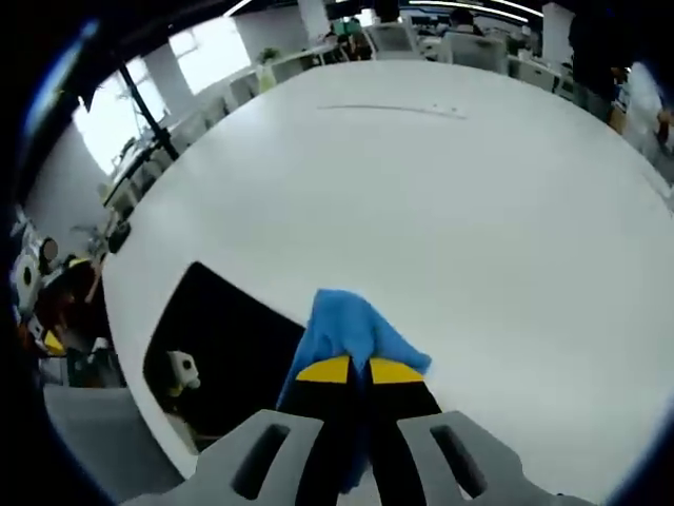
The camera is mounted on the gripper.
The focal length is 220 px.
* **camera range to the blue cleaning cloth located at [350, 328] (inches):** 4.4
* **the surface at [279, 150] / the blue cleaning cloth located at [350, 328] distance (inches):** 11.6
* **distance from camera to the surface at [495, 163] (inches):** 8.0
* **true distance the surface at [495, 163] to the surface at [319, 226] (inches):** 8.5
